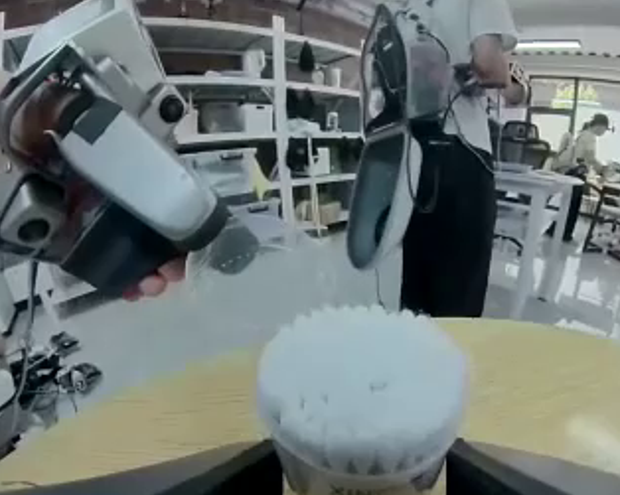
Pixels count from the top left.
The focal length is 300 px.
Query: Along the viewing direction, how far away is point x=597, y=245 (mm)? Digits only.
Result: 2302
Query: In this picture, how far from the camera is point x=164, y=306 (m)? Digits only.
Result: 1.850
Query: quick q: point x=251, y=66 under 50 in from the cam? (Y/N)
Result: N
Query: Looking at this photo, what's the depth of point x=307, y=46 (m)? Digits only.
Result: 2.378
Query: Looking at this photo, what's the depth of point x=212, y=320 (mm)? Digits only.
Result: 1646
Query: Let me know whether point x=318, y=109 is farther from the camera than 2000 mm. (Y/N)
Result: Y
